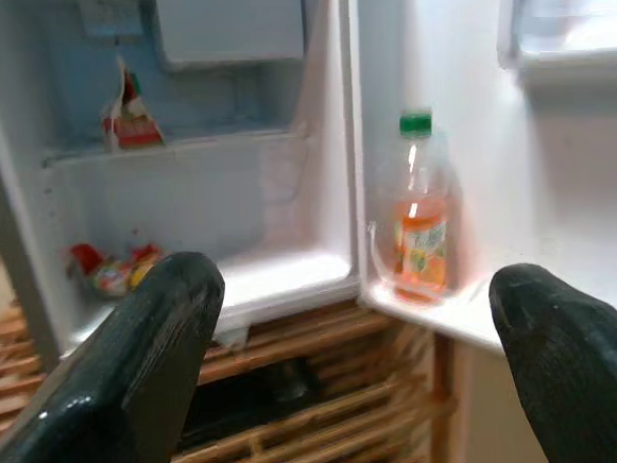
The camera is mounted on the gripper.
Of the spot at pixel (333,157) and the spot at pixel (604,367), the more distant from the viewpoint is the spot at pixel (333,157).
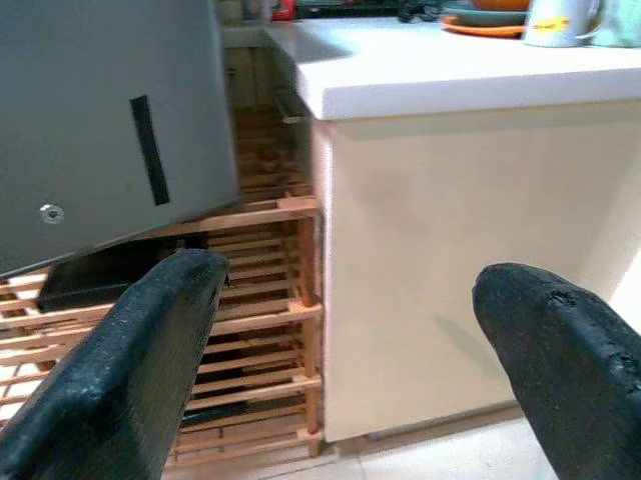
Of the spot at pixel (440,133) and the spot at pixel (485,420), the more distant from the viewpoint is the spot at pixel (485,420).
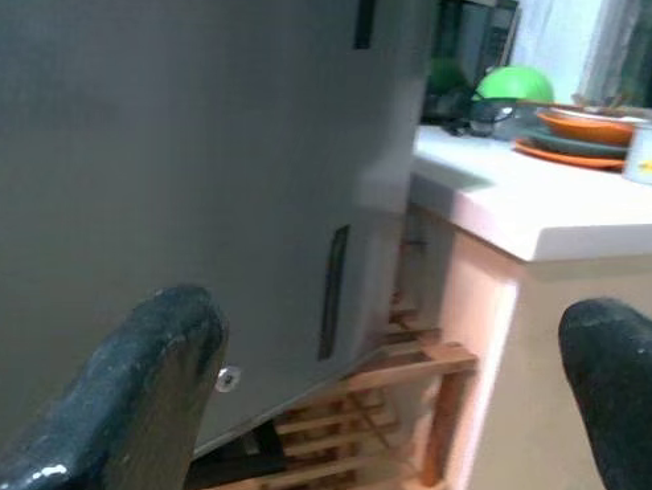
Of the spot at pixel (210,323) and the spot at pixel (511,444), the more distant from the viewpoint is the spot at pixel (511,444).
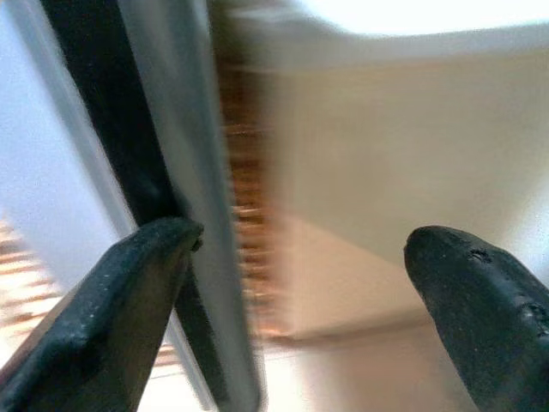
Of the spot at pixel (69,78) and the spot at pixel (343,353), the more distant from the viewpoint is the spot at pixel (343,353).
